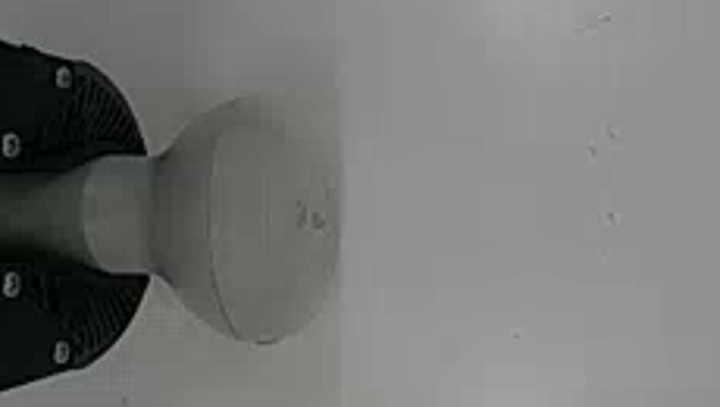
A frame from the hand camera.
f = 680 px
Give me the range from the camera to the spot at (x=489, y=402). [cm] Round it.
roughly 26 cm
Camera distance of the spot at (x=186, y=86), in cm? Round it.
roughly 23 cm
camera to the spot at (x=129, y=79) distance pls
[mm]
roughly 221 mm
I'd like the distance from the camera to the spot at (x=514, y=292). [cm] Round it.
roughly 27 cm
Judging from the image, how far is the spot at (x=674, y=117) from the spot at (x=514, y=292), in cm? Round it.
roughly 12 cm
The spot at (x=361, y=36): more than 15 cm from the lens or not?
yes
